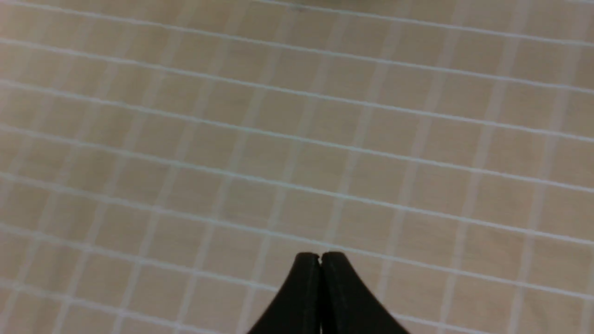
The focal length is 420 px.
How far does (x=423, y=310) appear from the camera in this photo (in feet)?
1.020

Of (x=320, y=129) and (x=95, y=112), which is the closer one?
(x=320, y=129)

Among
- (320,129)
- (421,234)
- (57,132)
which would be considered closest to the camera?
(421,234)

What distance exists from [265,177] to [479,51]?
8.07 inches

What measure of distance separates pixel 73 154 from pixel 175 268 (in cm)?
13.9

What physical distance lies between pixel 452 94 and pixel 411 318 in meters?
0.180

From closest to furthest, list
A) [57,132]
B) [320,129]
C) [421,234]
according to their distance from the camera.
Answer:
[421,234] → [320,129] → [57,132]

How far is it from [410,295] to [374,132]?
130mm

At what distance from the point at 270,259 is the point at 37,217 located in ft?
0.665

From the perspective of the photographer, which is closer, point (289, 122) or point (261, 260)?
point (261, 260)

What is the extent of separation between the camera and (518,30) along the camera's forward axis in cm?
34.9

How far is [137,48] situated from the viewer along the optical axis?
1.269 feet

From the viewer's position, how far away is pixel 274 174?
1.129ft

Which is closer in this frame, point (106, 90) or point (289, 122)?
point (289, 122)

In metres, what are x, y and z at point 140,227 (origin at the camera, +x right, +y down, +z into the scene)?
(-0.135, 0.043, 0.345)

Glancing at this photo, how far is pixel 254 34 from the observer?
37.7 cm

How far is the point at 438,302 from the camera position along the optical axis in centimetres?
31.1

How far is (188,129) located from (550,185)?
292 millimetres

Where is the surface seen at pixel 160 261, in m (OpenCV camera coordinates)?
(-0.116, 0.069, 0.337)

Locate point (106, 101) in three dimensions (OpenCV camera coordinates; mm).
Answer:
(-178, -65, 377)

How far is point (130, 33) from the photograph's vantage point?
15.41 inches

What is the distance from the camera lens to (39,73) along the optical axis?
39.2 cm

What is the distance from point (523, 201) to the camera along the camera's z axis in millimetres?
320
